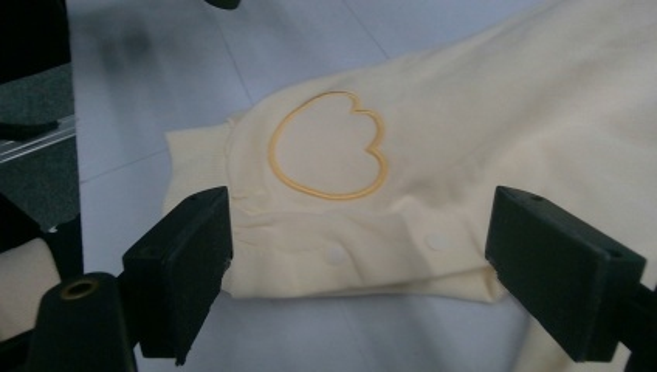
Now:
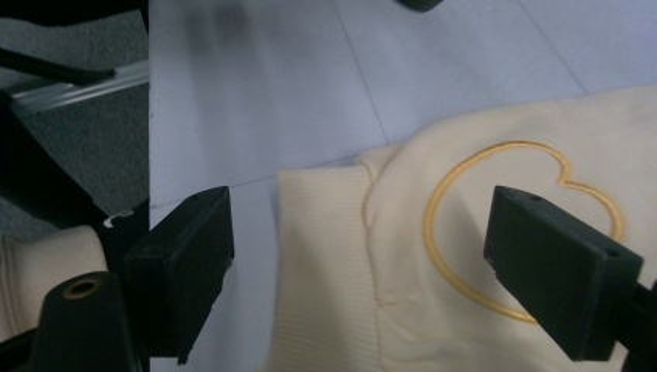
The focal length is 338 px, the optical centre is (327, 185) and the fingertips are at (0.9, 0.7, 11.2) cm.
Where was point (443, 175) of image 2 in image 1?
[282, 120]
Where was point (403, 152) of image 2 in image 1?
[252, 109]
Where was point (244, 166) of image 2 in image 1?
[151, 142]
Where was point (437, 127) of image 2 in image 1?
[278, 90]
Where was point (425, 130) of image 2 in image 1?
[270, 95]
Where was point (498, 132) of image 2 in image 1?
[320, 89]
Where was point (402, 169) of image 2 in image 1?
[250, 118]
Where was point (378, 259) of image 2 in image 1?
[232, 172]
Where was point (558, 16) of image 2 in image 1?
[372, 12]
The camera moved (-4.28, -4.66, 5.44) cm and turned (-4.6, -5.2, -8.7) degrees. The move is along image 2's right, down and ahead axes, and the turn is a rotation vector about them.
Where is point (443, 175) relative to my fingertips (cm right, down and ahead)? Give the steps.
In image 1: (282, 120)
Lens distortion: small
Corrected for the turn = (282, 120) rotated by (4.6, 5.2, 8.7) degrees = (325, 88)
Disparity in x = 325 − 443 = -118 px
Pixels from centre = 325 − 327 = -2 px
Depth = (focal length × move right − pixels from centre × move ahead) ÷ disparity = (338 × (-4.28) − (-2) × 5.44) ÷ (-118) = (-1446.64 − (-10.88)) ÷ (-118) = -1435.76 ÷ (-118) = 12.2 cm
Right of the camera = (x − centre x) × depth ÷ focal length = (443 − 327) × 12.2 ÷ 338 = 4.2 cm
Down from the camera = (y − centre y) × depth ÷ focal length = (175 − 185) × 12.2 ÷ 338 = -0.4 cm
From the fingertips = (right, down, depth) − fingertips = (4.2, -0.4, 12.2) − (0.9, 0.7, 11.2) = (3.3, -1.1, 1.0) cm
If I closed now, would that point be between the fingertips? maybe
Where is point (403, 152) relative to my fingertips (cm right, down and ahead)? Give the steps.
In image 1: (252, 109)
Lens distortion: small
Corrected for the turn = (252, 109) rotated by (4.6, 5.2, 8.7) degrees = (297, 73)
Disparity in x = 297 − 403 = -106 px
Pixels from centre = 297 − 327 = -30 px
Depth = (focal length × move right − pixels from centre × move ahead) ÷ disparity = (338 × (-4.28) − (-30) × 5.44) ÷ (-106) = (-1446.64 − (-163.2)) ÷ (-106) = -1283.44 ÷ (-106) = 12.1 cm
Right of the camera = (x − centre x) × depth ÷ focal length = (403 − 327) × 12.1 ÷ 338 = 2.7 cm
Down from the camera = (y − centre y) × depth ÷ focal length = (152 − 185) × 12.1 ÷ 338 = -1.2 cm
From the fingertips = (right, down, depth) − fingertips = (2.7, -1.2, 12.1) − (0.9, 0.7, 11.2) = (1.8, -1.9, 0.9) cm
If I closed now, would that point be between the fingertips? maybe
